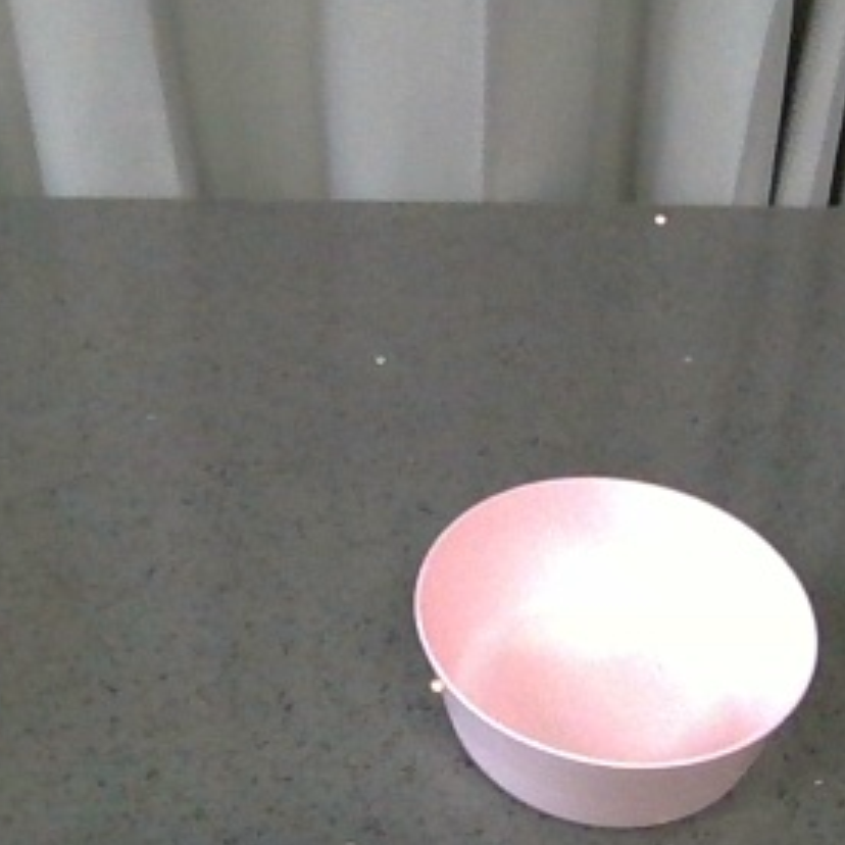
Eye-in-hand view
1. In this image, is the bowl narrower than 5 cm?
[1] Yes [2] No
[2]
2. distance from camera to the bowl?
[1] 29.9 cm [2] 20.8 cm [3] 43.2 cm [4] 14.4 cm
[3]
